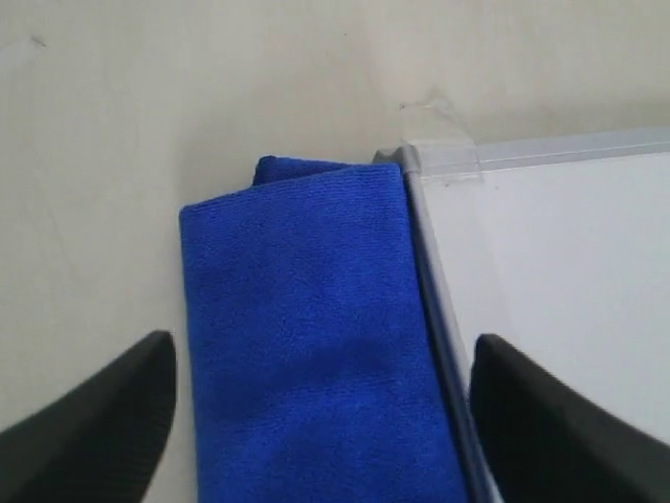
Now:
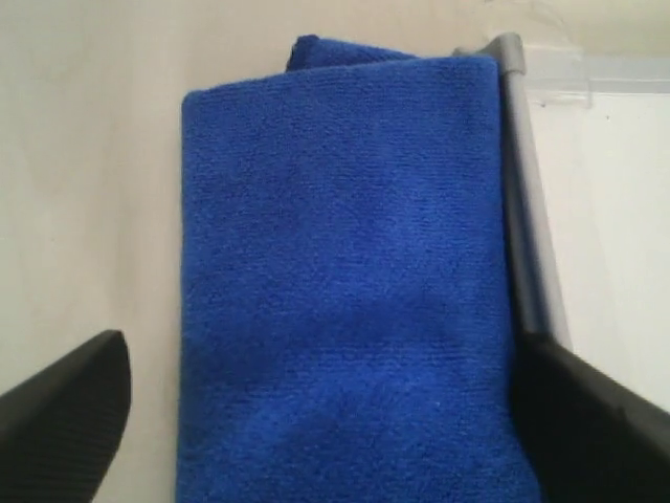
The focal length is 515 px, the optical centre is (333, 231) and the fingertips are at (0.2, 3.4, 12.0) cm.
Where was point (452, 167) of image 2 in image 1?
[376, 243]
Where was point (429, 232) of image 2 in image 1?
[364, 292]
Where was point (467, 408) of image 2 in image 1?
[400, 418]
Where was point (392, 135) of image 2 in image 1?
[331, 225]
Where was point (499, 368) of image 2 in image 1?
[423, 386]
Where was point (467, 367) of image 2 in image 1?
[398, 387]
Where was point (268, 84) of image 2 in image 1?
[240, 197]
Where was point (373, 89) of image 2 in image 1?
[314, 194]
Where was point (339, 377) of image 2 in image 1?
[307, 406]
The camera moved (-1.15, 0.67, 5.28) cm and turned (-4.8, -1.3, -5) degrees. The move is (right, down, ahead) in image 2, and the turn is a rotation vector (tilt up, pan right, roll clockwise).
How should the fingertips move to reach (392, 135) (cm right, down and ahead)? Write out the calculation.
Same point in image 1: (331, 225)
Lens distortion: small
Without the rotation = (331, 225) rotated by (4.8, 1.3, 5) degrees = (345, 182)
Disparity in x = 345 - 392 = -47 px
Pixels from centre = 345 - 333 = 12 px
Depth = (focal length · move right - pixels from centre · move ahead) / disparity = (515 · (-1.15) - 12 · 5.28) / (-47) = (-592.25 - 63.36) / (-47) = -655.61 / (-47) = 13.9 cm
Right of the camera = (x - centre x) · depth / focal length = (392 - 333) · 13.9 / 515 = 1.6 cm
Down from the camera = (y - centre y) · depth / focal length = (135 - 231) · 13.9 / 515 = -2.6 cm
Offset = (right, down, depth) - fingertips = (1.6, -2.6, 13.9) - (0.2, 3.4, 12.0) = (1.4, -6.0, 1.9) cm
Would the fingertips close on that exact spot? no
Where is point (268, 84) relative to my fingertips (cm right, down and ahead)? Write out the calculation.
Same point in image 1: (240, 197)
Lens distortion: small
Without the rotation = (240, 197) rotated by (4.8, 1.3, 5) degrees = (256, 146)
Disparity in y = 146 - 84 = 62 px
Pixels from centre = 146 - 231 = -85 px
Depth = (focal length · move down - pixels from centre · move ahead) / disparity = (515 · 0.67 - (-85) · 5.28) / 62 = (345.05 - (-448.8)) / 62 = 793.85 / 62 = 12.8 cm
Right of the camera = (x - centre x) · depth / focal length = (268 - 333) · 12.8 / 515 = -1.6 cm
Down from the camera = (y - centre y) · depth / focal length = (84 - 231) · 12.8 / 515 = -3.7 cm
Offset = (right, down, depth) - fingertips = (-1.6, -3.7, 12.8) - (0.2, 3.4, 12.0) = (-1.8, -7.1, 0.8) cm
Would the fingertips close on that exact spot? no
